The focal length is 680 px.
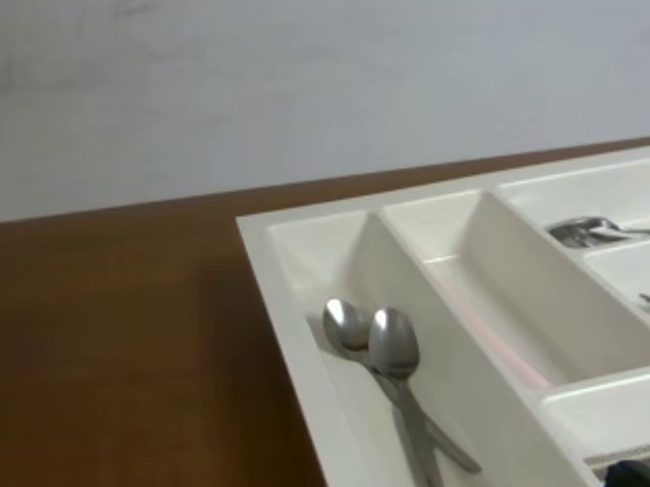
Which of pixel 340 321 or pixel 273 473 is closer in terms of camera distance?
pixel 273 473

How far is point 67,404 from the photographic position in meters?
0.376

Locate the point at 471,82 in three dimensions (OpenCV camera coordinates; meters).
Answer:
(0.132, -0.146, 0.624)

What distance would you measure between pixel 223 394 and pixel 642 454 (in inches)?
8.34

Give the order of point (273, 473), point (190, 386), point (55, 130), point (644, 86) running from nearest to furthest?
point (273, 473) → point (190, 386) → point (55, 130) → point (644, 86)

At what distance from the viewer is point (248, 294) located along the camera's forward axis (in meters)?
0.468

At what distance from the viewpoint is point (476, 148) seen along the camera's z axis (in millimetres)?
655

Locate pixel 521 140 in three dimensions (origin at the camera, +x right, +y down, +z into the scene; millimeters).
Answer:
(186, -98, 660)

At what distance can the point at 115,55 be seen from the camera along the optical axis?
55.7cm

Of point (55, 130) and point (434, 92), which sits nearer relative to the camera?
point (55, 130)

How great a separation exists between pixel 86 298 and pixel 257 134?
0.727 feet

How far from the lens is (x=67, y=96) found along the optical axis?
56.4 centimetres

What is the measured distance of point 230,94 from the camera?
0.589 metres

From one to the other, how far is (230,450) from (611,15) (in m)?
0.514

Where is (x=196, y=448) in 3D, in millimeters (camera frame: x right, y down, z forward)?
(-66, 105, 341)

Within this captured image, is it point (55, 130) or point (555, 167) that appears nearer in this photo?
point (555, 167)

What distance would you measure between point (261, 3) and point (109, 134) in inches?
6.78

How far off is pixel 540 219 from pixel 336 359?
19.6cm

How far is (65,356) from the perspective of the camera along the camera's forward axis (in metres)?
0.416

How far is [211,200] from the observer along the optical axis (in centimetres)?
61.2

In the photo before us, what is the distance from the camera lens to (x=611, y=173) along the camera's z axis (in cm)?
49.5

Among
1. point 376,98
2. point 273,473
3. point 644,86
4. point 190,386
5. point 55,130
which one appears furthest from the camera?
point 644,86

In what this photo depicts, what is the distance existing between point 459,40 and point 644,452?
40.0 cm
